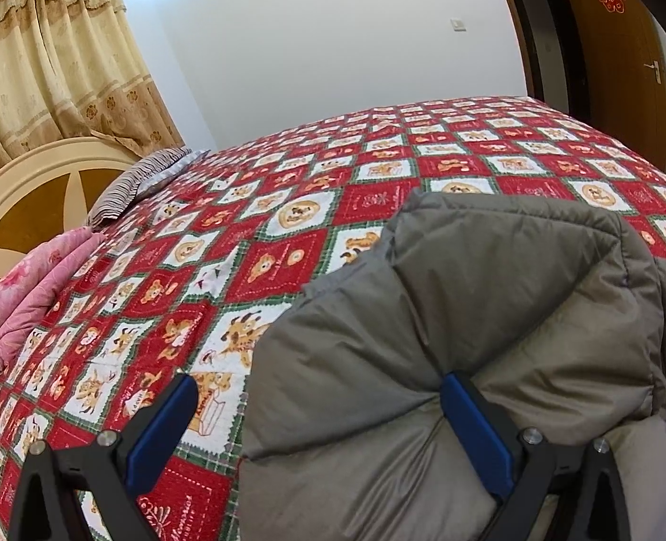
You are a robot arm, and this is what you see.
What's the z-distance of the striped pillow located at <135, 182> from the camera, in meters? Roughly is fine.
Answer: ~1.01 m.
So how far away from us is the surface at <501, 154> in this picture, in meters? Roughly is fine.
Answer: ~0.37 m.
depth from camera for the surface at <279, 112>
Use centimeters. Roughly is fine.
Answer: ~194 cm.
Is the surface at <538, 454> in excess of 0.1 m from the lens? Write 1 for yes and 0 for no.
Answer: 0
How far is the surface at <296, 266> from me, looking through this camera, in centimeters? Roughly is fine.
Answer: ~28 cm.
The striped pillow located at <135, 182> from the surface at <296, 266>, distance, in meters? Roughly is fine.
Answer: ~1.17 m.
